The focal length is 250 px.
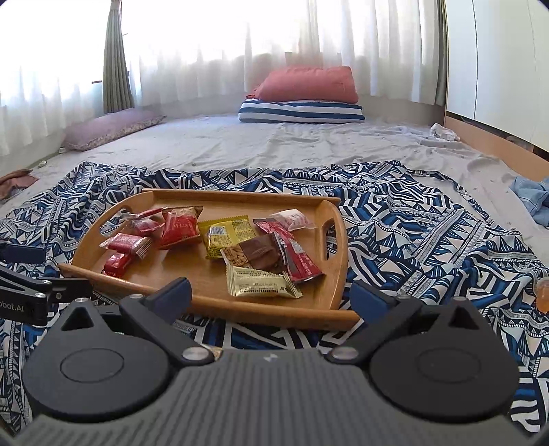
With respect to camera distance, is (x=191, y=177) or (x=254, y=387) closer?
(x=254, y=387)

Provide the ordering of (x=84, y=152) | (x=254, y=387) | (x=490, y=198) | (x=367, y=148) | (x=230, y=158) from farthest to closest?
(x=84, y=152), (x=367, y=148), (x=230, y=158), (x=490, y=198), (x=254, y=387)

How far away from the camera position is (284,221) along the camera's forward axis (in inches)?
14.26

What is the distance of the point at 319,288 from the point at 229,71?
1.608 meters

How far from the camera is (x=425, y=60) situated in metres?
1.187

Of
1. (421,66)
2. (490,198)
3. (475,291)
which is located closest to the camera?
(475,291)

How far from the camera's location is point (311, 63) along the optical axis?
1.378 m

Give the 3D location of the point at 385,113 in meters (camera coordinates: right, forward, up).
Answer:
(0.728, 1.423, 0.676)

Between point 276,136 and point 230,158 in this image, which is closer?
point 230,158

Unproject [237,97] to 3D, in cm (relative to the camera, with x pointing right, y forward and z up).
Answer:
(-22.2, 153.2, 79.3)

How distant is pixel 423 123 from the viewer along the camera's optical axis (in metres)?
1.392

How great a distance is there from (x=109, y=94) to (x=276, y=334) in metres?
1.892

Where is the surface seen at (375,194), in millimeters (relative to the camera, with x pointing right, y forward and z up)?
(193, 444, 45)

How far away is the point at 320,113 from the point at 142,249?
1106mm

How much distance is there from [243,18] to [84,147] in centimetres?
123.5

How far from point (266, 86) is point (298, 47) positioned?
44.2cm

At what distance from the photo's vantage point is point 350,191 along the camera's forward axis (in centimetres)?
47.9

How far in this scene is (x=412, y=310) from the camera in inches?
2.87

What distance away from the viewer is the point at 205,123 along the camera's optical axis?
1.285 metres

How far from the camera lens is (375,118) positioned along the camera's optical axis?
134.7cm

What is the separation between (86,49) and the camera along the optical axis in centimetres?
111.8

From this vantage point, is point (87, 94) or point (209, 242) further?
point (87, 94)

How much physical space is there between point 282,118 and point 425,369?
1262 millimetres
